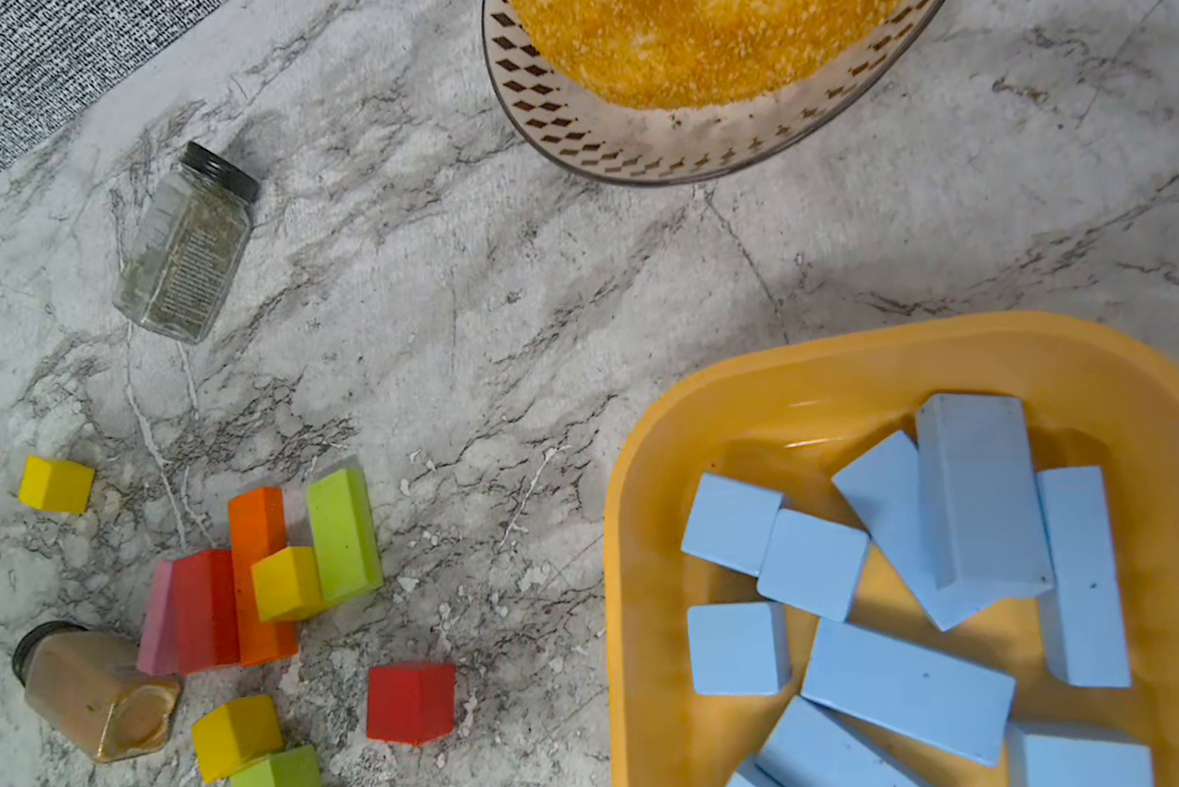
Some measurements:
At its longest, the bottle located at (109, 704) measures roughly 11.3 cm.
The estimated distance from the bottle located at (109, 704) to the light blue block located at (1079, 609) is 44.8 cm.
